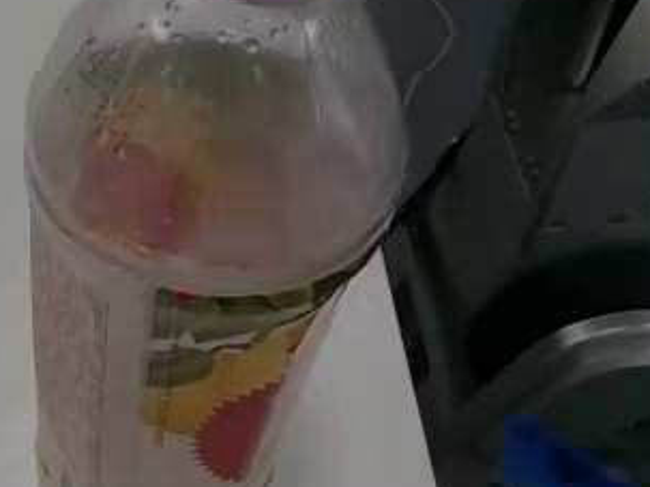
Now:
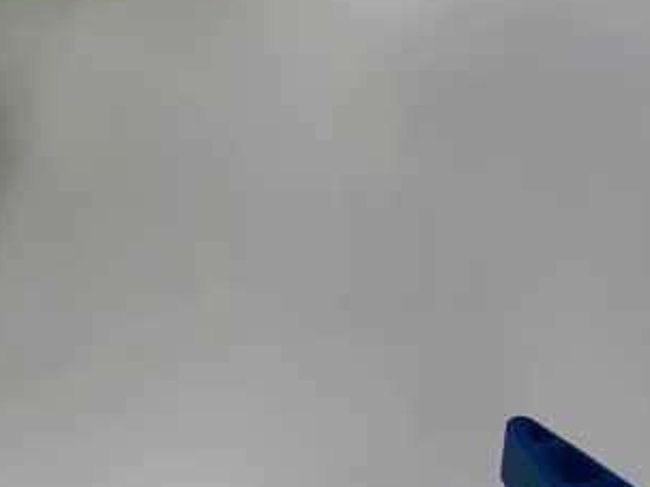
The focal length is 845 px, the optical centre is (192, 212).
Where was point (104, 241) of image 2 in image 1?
out of view
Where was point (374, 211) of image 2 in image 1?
out of view
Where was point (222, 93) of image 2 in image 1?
out of view
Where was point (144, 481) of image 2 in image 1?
out of view
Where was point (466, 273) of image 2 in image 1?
out of view
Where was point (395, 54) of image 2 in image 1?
out of view
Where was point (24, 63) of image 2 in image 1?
out of view
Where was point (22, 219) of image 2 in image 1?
out of view
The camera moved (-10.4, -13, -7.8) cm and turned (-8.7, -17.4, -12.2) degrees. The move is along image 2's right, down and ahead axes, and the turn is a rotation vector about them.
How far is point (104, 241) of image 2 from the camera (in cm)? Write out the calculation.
In image 1: out of view, so can't triangulate
Depth by eye ≈ 42.5 cm
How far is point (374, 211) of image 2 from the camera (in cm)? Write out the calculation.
In image 1: out of view, so can't triangulate
Depth by eye ≈ 43.6 cm
